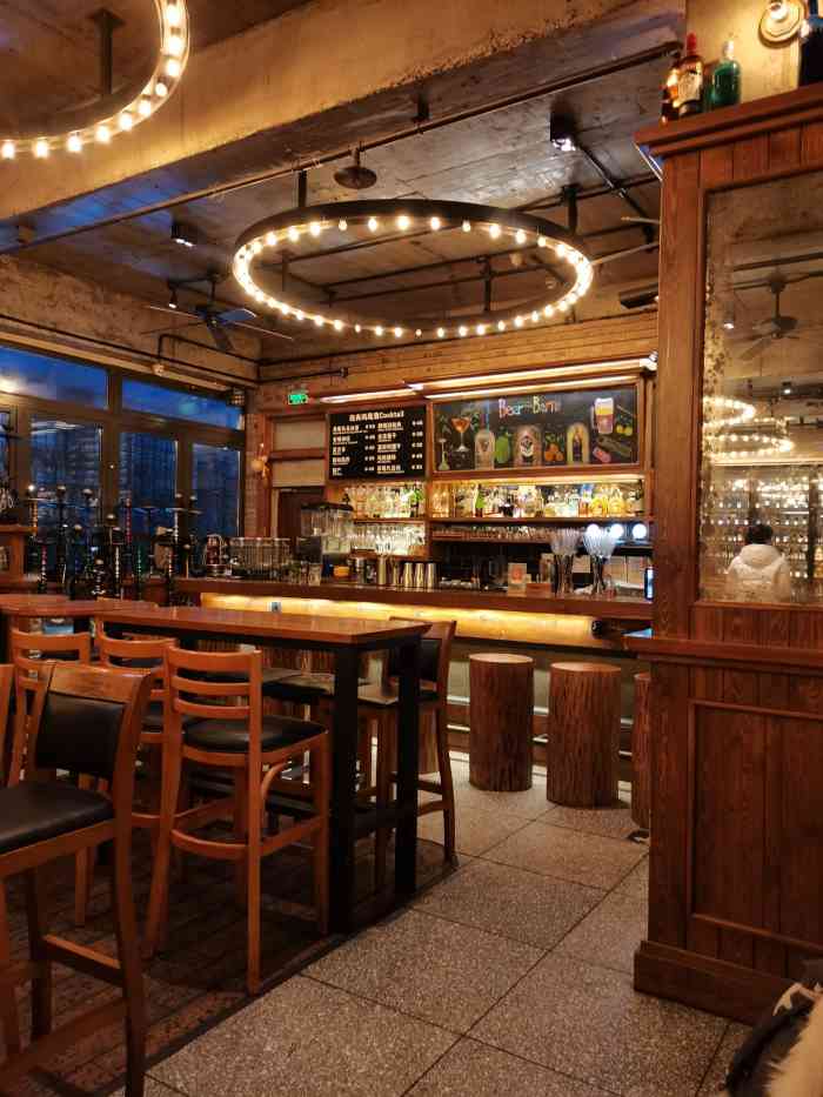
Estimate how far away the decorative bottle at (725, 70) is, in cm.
246.6
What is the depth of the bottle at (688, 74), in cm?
262.0
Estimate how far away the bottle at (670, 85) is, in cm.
255.4
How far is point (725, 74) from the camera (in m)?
2.424
